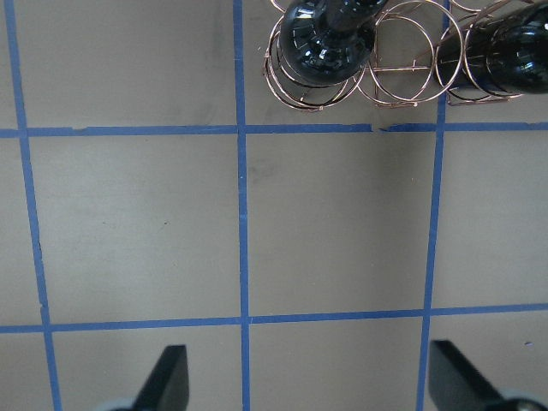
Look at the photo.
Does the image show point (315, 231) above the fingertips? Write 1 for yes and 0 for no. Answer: 1
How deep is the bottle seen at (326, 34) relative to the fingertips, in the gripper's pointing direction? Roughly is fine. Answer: 12 centimeters
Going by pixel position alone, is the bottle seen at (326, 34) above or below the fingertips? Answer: above
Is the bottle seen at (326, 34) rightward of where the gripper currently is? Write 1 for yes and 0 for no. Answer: 1
